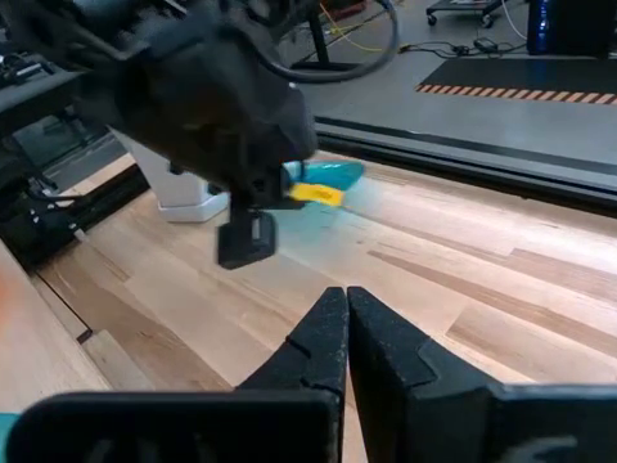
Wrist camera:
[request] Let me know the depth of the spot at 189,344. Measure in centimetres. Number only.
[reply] 39.3
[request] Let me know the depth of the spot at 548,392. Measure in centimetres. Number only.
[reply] 3.6
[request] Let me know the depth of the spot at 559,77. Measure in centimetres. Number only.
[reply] 241.1
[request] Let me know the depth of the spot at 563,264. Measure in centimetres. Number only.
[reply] 35.1
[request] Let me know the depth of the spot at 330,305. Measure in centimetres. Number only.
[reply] 9.1
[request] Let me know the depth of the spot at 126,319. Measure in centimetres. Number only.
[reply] 44.3
